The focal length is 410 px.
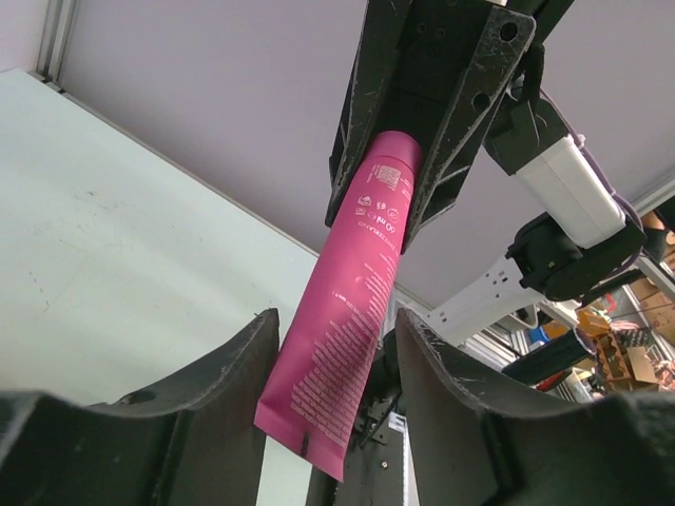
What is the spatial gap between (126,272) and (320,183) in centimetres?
41.4

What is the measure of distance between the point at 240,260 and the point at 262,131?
0.849 ft

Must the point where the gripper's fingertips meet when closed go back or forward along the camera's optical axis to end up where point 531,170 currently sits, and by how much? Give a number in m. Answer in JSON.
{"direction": "forward", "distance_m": 0.227}

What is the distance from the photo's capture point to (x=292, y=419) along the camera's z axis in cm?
11.6

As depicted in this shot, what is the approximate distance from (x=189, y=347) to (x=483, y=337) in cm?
73.9

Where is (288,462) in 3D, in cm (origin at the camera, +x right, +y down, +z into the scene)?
(-7.0, 27.5, 54.7)

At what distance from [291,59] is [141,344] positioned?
1.702 feet

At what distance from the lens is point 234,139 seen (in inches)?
31.72

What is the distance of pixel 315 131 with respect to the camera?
784mm

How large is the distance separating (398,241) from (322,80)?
635 mm

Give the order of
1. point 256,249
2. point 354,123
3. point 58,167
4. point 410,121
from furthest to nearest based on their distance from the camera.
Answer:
point 256,249
point 58,167
point 410,121
point 354,123

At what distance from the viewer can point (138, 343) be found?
1.724ft

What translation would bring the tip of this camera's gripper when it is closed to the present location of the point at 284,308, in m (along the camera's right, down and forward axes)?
(-0.097, 0.073, 0.567)

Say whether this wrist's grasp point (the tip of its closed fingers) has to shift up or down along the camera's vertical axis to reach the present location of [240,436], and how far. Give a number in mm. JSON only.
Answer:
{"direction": "down", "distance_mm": 22}

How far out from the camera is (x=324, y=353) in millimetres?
130

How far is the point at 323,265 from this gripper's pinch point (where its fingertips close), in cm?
1.5

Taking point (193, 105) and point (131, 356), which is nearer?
point (131, 356)

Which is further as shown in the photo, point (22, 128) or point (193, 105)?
point (193, 105)

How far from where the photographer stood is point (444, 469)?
75 millimetres

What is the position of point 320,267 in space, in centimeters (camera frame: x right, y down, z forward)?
(-0.8, 0.4, 15.4)

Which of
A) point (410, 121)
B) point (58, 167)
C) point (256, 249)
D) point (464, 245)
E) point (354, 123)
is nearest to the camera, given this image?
point (354, 123)

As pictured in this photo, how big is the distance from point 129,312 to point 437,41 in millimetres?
503

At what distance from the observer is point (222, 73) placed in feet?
2.410

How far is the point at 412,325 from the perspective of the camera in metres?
0.115

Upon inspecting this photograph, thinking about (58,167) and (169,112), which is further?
(169,112)

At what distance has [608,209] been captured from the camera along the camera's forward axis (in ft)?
1.389

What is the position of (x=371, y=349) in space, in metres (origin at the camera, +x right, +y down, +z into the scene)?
(0.011, 0.033, 0.148)
